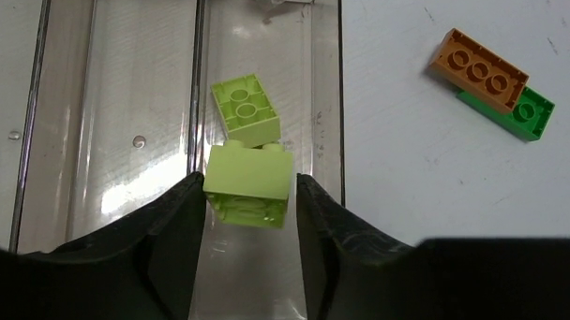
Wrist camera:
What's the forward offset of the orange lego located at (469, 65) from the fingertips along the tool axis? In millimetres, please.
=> Around 127mm
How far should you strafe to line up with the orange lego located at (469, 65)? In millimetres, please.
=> Right by 152mm
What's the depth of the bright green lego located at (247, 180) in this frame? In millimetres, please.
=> Around 135mm
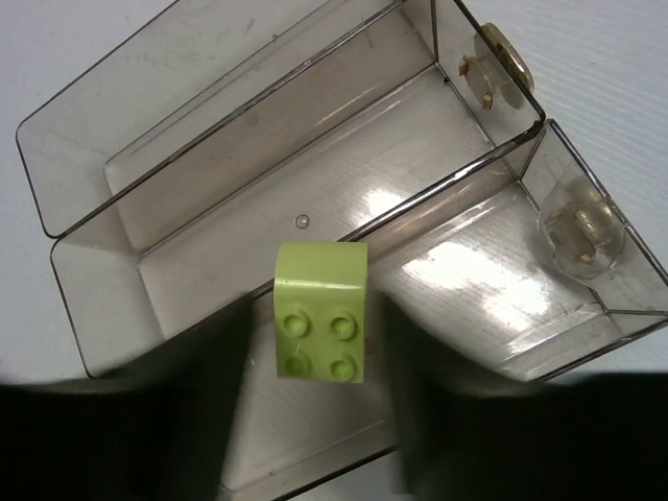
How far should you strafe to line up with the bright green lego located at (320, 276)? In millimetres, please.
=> Right by 2mm
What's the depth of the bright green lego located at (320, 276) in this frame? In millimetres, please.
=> Around 131mm
